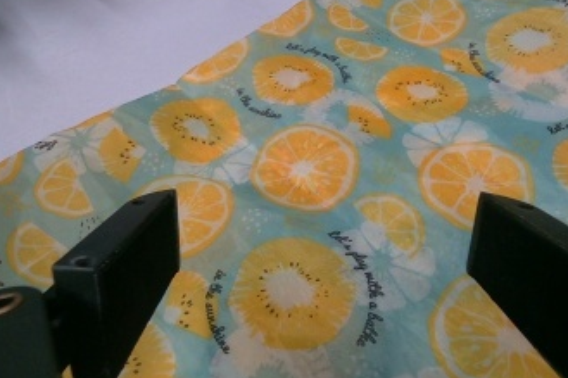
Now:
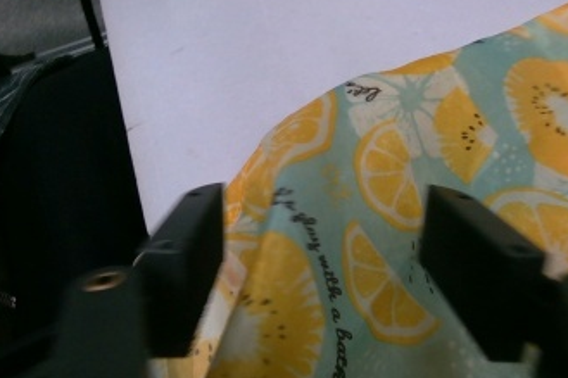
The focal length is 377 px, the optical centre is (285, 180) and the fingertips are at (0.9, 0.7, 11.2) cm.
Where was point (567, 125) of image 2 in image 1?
[198, 134]
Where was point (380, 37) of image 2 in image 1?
[95, 110]
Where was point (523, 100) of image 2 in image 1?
[165, 126]
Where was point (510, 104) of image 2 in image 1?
[153, 130]
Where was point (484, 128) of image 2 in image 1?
[136, 148]
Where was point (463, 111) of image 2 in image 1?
[120, 141]
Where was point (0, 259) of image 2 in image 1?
out of view
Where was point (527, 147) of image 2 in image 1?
[167, 152]
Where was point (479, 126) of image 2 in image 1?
[132, 148]
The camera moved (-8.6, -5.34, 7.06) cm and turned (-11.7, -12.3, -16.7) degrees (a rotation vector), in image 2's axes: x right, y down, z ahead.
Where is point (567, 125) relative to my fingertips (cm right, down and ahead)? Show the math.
Same point in image 1: (198, 134)
Lens distortion: small
Without the rotation = (198, 134) rotated by (11.7, 12.3, 16.7) degrees = (306, 43)
Shift in x = 306 - 567 = -261 px
Pixels from centre = 306 - 285 = 21 px
Depth = (focal length × move right - pixels from centre × move ahead) / shift = (377 × (-8.6) - 21 × 7.06) / (-261) = (-3242.2 - 148.26) / (-261) = -3390.46 / (-261) = 13.0 cm
Right of the camera = (x - centre x) × depth / focal length = (567 - 285) × 13.0 / 377 = 9.7 cm
Down from the camera = (y - centre y) × depth / focal length = (125 - 180) × 13.0 / 377 = -1.9 cm
From the fingertips = (right, down, depth) - fingertips = (9.7, -1.9, 13.0) - (0.9, 0.7, 11.2) = (8.8, -2.6, 1.8) cm
Would closing now pinch that exact spot? no
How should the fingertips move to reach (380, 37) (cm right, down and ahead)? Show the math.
Same point in image 1: (95, 110)
Lens distortion: small
Without the rotation = (95, 110) rotated by (11.7, 12.3, 16.7) degrees = (216, -6)
Shift in x = 216 - 380 = -164 px
Pixels from centre = 216 - 285 = -69 px
Depth = (focal length × move right - pixels from centre × move ahead) / shift = (377 × (-8.6) - (-69) × 7.06) / (-164) = (-3242.2 - (-487.14)) / (-164) = -2755.06 / (-164) = 16.8 cm
Right of the camera = (x - centre x) × depth / focal length = (380 - 285) × 16.8 / 377 = 4.2 cm
Down from the camera = (y - centre y) × depth / focal length = (37 - 180) × 16.8 / 377 = -6.4 cm
From the fingertips = (right, down, depth) - fingertips = (4.2, -6.4, 16.8) - (0.9, 0.7, 11.2) = (3.3, -7.1, 5.6) cm
Would closing now pinch that exact spot? no
